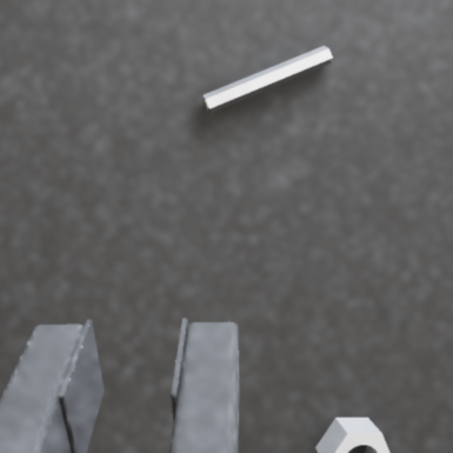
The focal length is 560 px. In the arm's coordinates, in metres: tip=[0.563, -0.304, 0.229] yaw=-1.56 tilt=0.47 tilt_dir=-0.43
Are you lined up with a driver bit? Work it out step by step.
Driver bit: pixel (266, 79)
Going straight down, the gripper lands at: (134, 240)
Offset right in the picture ≈ 0.063 m
Offset up in the picture ≈ 0.076 m
Picture right, in the arm's axes = (cos(yaw), sin(yaw)) = (cos(-1.56), sin(-1.56)) = (0.011, -1.000)
Picture up, in the arm's axes = (-sin(yaw), cos(yaw)) = (1.000, 0.011)
Move = offset right × picture right + offset up × picture up = 0.063 × (0.011, -1.000) + 0.076 × (1.000, 0.011) = (0.077, -0.062) m
Goal = tip + move = (0.563, -0.304) + (0.077, -0.062) = (0.640, -0.366) m
Distance to move = √(0.077² + (-0.062)²) = 0.099 m
Lined up (within 0.02 m)? 0.099 ≥ 0.02, so no
